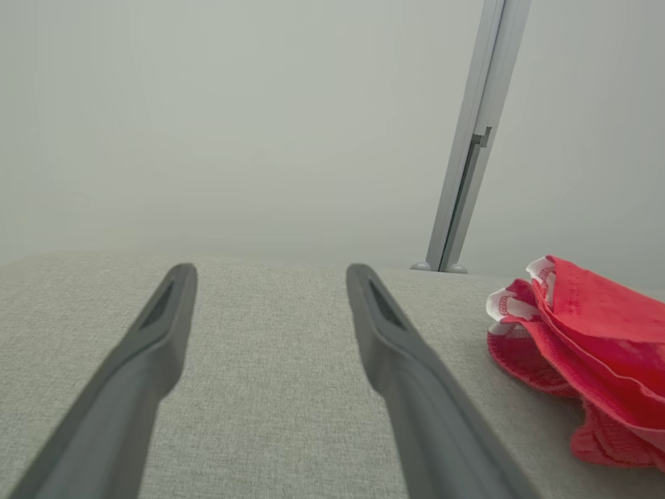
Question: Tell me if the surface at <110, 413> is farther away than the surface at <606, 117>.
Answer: nope

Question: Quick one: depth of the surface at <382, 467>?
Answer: 23.5 centimeters

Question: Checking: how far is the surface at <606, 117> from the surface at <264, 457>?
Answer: 76.8 centimeters

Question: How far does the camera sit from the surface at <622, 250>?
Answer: 81.5 centimeters

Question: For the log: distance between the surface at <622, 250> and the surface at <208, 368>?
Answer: 83.7 centimeters

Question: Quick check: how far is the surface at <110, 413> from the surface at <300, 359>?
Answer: 25.6 centimeters

